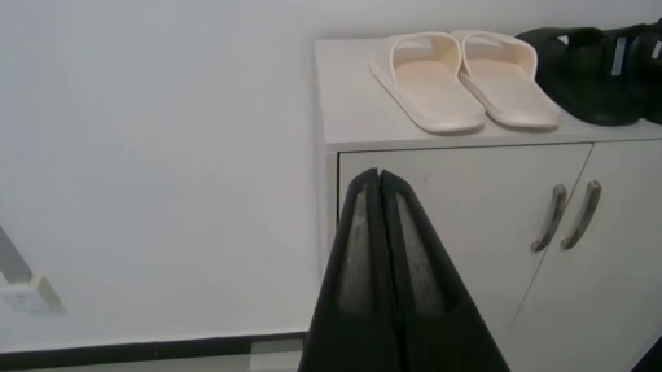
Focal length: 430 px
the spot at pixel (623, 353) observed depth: 56.4 centimeters
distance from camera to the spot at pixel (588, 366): 58.2 centimeters
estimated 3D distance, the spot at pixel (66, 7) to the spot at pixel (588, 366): 81.3 centimeters
